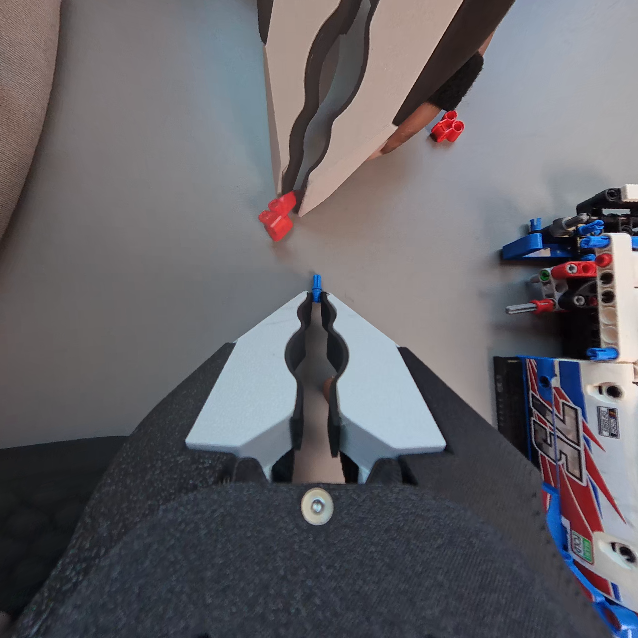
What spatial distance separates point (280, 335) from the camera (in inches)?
3.93

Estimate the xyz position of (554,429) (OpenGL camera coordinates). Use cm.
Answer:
(11.5, -5.4, -13.1)

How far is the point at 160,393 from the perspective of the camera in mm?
149

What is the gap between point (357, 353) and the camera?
0.092m

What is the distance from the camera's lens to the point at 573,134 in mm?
167

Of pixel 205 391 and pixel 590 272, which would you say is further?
pixel 590 272

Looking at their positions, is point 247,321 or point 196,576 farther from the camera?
point 247,321

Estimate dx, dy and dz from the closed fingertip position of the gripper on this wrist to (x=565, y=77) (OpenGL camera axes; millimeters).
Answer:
(156, 138, -16)

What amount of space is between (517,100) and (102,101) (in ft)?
0.827

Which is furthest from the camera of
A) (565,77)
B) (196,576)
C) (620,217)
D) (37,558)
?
(565,77)

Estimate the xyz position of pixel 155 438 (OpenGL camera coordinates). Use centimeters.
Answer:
(-4.0, -2.9, -6.5)

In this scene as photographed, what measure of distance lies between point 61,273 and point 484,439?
0.694ft

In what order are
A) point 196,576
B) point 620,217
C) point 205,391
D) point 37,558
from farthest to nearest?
point 620,217
point 37,558
point 205,391
point 196,576

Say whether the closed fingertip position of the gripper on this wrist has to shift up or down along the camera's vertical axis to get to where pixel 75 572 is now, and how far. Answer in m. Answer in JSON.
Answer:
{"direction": "down", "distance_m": 0.057}

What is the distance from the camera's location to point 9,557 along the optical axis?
0.397ft

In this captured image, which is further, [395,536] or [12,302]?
[12,302]

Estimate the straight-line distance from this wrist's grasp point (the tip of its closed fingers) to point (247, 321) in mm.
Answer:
44

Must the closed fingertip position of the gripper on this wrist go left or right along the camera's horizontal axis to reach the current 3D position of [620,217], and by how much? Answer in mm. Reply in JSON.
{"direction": "right", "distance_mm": 167}

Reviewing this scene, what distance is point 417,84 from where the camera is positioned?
101 millimetres

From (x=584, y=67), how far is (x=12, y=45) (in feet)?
1.067

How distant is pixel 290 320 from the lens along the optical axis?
108 millimetres

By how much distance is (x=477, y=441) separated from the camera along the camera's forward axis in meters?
0.065

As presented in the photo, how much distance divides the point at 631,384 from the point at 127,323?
0.240 metres

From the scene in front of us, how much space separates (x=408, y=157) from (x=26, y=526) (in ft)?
0.895

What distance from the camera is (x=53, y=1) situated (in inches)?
5.96

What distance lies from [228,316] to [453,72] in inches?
5.68

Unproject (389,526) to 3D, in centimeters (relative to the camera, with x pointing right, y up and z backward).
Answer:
(1.2, -3.6, -4.7)
